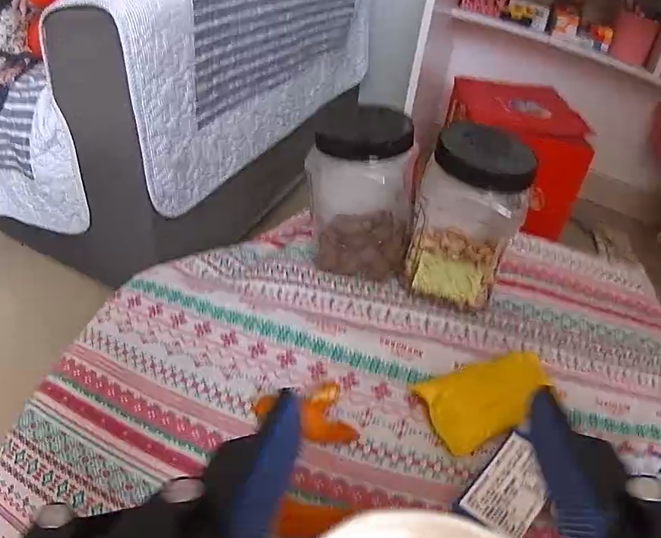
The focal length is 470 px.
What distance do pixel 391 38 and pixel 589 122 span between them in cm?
57.8

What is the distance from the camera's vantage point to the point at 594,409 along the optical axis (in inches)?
14.49

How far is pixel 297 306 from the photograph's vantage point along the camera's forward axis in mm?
458

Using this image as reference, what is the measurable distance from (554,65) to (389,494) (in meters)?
1.121

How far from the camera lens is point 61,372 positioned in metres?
0.368

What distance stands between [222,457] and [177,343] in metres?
0.340

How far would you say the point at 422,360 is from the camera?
407 millimetres

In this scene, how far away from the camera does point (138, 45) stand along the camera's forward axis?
45.0cm

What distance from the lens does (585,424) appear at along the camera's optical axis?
0.356m

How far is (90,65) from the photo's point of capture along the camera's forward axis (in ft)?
1.559

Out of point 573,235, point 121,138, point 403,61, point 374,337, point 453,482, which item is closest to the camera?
point 453,482

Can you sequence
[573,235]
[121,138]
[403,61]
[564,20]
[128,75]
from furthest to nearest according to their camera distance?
[403,61]
[573,235]
[564,20]
[121,138]
[128,75]

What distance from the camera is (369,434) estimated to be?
13.80 inches

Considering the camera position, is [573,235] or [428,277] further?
[573,235]

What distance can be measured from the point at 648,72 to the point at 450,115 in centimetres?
47.5

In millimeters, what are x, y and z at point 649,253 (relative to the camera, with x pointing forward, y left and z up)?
(1021, -831, 46)

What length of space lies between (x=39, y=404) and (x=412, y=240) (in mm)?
381

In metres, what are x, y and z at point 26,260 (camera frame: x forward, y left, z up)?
(0.860, 0.668, 0.022)

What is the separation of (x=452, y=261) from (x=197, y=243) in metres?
0.424

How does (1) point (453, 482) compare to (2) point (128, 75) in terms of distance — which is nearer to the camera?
(1) point (453, 482)

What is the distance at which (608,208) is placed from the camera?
1.167m

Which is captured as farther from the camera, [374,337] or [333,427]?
[374,337]

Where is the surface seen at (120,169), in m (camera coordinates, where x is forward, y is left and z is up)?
(0.561, 0.279, 0.128)
